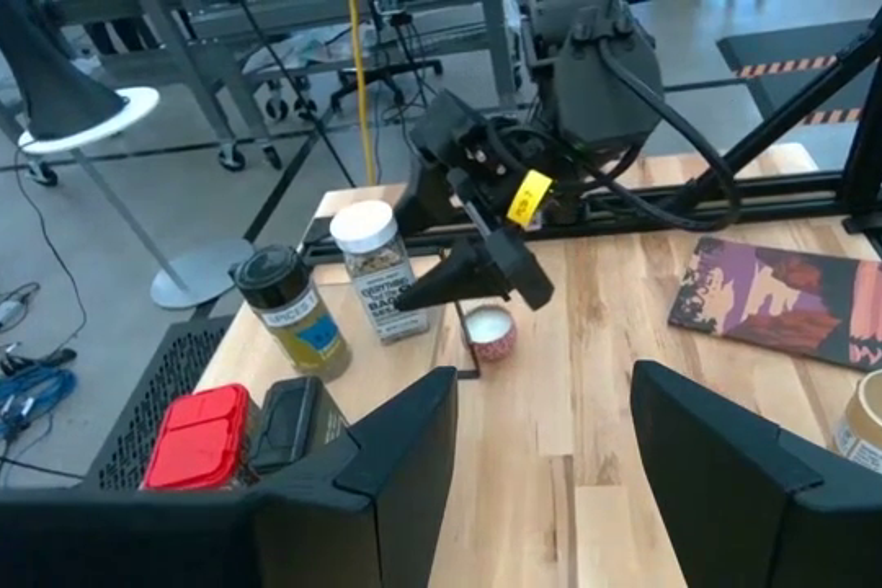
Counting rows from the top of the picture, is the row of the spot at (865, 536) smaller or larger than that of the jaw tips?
larger
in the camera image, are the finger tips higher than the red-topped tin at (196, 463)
yes
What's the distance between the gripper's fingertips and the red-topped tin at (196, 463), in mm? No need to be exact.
~248 mm
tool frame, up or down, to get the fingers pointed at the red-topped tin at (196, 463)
down
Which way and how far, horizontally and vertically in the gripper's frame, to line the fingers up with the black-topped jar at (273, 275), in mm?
159 mm left, then 47 mm down
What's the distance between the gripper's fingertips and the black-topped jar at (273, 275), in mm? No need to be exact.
~286 mm
